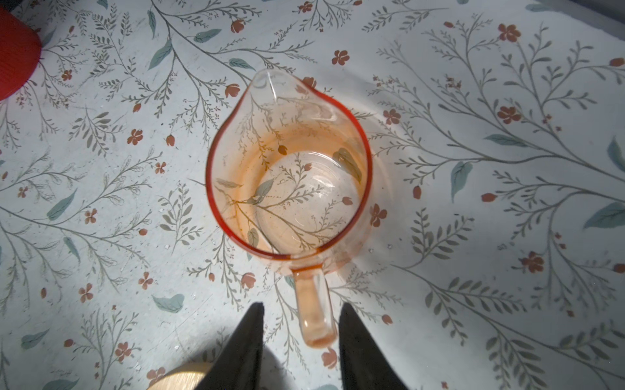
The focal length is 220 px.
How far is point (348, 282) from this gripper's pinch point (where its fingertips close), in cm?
7.8

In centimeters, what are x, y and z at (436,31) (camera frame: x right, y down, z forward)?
(12.4, -13.8, 20.2)

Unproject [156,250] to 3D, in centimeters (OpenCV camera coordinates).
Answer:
(-12.4, 4.8, 18.7)

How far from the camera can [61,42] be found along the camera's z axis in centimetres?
26.3

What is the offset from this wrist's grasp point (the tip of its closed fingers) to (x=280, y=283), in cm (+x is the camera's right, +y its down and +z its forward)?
(-1.5, 1.7, 7.4)

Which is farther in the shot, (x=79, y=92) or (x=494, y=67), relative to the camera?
(x=79, y=92)

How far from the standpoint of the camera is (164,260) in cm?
18.4

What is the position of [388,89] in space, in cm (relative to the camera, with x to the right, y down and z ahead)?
(7.7, -8.4, 19.5)

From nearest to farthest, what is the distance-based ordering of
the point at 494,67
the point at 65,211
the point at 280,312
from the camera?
the point at 280,312, the point at 494,67, the point at 65,211

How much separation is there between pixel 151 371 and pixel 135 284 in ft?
0.205

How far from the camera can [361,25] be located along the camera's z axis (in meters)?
0.214

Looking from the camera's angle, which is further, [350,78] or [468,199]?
[350,78]

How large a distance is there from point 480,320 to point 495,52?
20.4 centimetres

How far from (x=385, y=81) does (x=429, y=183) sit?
0.309 ft

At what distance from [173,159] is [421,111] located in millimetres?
225

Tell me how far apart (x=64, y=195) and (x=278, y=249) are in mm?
217

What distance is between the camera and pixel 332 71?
206 mm

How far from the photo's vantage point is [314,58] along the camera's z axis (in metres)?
0.212

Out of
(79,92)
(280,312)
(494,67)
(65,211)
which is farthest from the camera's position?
(79,92)

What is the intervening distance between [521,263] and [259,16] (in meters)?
0.308

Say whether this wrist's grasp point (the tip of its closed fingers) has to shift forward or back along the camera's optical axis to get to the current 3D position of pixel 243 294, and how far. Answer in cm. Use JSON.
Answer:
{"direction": "forward", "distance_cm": 7.5}

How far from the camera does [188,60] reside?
9.11 inches

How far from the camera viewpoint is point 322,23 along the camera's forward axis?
0.723 ft

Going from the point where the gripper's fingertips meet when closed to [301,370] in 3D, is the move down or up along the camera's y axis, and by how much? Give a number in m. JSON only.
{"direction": "down", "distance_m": 0.068}

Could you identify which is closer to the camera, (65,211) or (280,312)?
(280,312)

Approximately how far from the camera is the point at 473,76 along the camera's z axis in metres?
0.187

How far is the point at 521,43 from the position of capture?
7.42 inches
